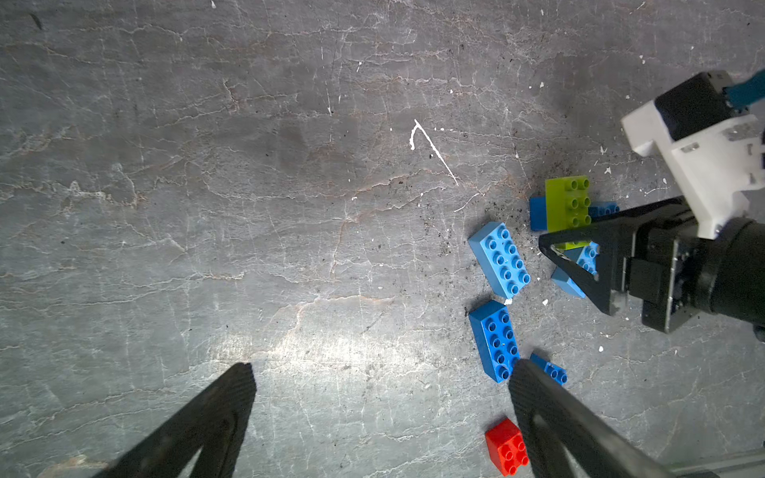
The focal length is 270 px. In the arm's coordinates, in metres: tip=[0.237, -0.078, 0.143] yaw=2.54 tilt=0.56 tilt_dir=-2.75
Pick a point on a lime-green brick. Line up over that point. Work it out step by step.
Lime-green brick: pixel (567, 196)
Going straight down, the gripper lands at: (328, 293)
Offset right in the picture ≈ 0.214 m
Offset up in the picture ≈ 0.077 m
Picture right, in the arm's axes = (cos(yaw), sin(yaw)) = (cos(2.54), sin(2.54)) = (-0.824, 0.566)
Picture up, in the arm's axes = (-sin(yaw), cos(yaw)) = (-0.566, -0.824)
Move = offset right * picture right + offset up * picture up = 0.214 * (-0.824, 0.566) + 0.077 * (-0.566, -0.824) = (-0.220, 0.058) m
Goal = tip + move = (0.237, -0.078) + (-0.220, 0.058) = (0.017, -0.020) m
Distance to move = sqrt((-0.220)^2 + 0.058^2) = 0.228 m
Already lined up (within 0.02 m)? 0.228 >= 0.02, so no
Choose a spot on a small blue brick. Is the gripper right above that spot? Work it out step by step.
Small blue brick: pixel (492, 246)
Going straight down, the gripper lands at: (328, 293)
Offset right in the picture ≈ 0.145 m
Offset up in the picture ≈ 0.034 m
Picture right, in the arm's axes = (cos(yaw), sin(yaw)) = (cos(2.54), sin(2.54)) = (-0.824, 0.566)
Picture up, in the arm's axes = (-sin(yaw), cos(yaw)) = (-0.566, -0.824)
Move = offset right * picture right + offset up * picture up = 0.145 * (-0.824, 0.566) + 0.034 * (-0.566, -0.824) = (-0.139, 0.054) m
Goal = tip + move = (0.237, -0.078) + (-0.139, 0.054) = (0.098, -0.024) m
Distance to move = sqrt((-0.139)^2 + 0.054^2) = 0.149 m
Lined up (within 0.02 m)? 0.149 >= 0.02, so no
